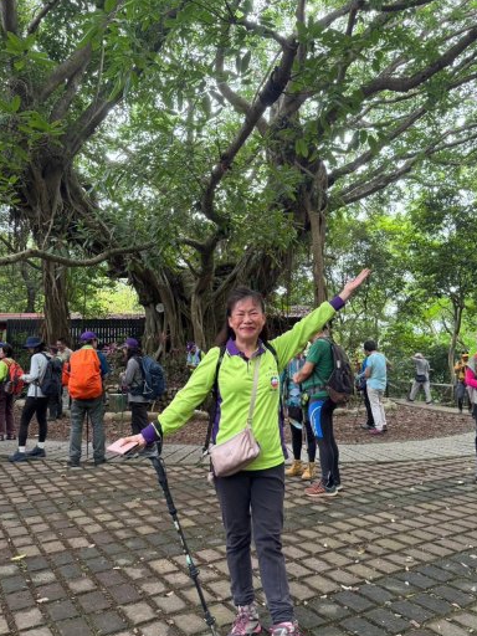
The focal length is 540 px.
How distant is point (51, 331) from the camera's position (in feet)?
37.9

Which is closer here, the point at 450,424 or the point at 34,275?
the point at 450,424

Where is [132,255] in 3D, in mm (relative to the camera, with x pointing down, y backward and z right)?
(-1348, -11633, -2276)

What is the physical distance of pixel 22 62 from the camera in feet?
14.1

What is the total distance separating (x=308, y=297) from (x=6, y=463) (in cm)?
1187

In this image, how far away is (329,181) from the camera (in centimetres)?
1242

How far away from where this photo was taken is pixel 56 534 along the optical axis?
439 centimetres

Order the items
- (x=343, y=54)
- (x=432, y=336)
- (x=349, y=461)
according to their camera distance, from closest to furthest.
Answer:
(x=343, y=54) < (x=349, y=461) < (x=432, y=336)

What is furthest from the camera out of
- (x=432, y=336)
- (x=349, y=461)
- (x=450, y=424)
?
(x=432, y=336)

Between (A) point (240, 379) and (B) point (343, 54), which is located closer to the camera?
(A) point (240, 379)

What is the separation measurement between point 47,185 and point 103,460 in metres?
6.35

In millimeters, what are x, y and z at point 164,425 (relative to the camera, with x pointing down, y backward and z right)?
(546, -2779, -375)

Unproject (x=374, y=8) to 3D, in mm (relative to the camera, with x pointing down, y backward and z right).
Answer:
(-4001, -6873, 1756)

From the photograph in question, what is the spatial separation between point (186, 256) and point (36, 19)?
588cm

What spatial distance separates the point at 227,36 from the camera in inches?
194

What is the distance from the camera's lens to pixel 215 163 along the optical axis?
779cm

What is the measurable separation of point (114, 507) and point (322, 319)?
10.6 feet

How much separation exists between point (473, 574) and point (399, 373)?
1377 cm

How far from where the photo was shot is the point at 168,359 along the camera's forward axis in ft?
42.7

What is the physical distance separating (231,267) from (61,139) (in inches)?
189

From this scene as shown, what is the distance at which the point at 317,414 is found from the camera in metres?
5.35

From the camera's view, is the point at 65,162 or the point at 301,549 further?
the point at 65,162

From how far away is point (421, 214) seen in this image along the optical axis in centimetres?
1412
